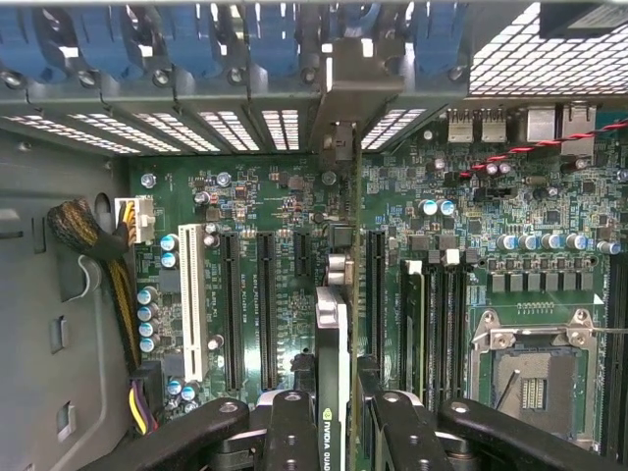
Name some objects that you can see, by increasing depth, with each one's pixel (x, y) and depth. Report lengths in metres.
1. black yellow cable bundle: [73, 222], 0.148 m
2. white power connector: [145, 219], 0.200 m
3. white PCI slot: [190, 236], 0.206 m
4. blue silver capacitor: [169, 242], 0.210 m
5. blue silver capacitor: [169, 260], 0.212 m
6. blue silver capacitor: [147, 295], 0.214 m
7. blue silver capacitor: [145, 313], 0.215 m
8. blue silver capacitor: [146, 329], 0.215 m
9. black PCI express slot: [230, 241], 0.216 m
10. blue silver capacitor: [147, 344], 0.216 m
11. black PCI express slot: [302, 246], 0.217 m
12. black PCI express slot: [266, 241], 0.217 m
13. blue silver capacitor: [175, 387], 0.218 m
14. blue silver capacitor: [190, 391], 0.218 m
15. blue silver capacitor: [445, 207], 0.218 m
16. black PCI express slot: [375, 303], 0.221 m
17. green computer motherboard: [472, 288], 0.224 m
18. black PCI express slot: [617, 277], 0.224 m
19. black memory slot: [458, 343], 0.225 m

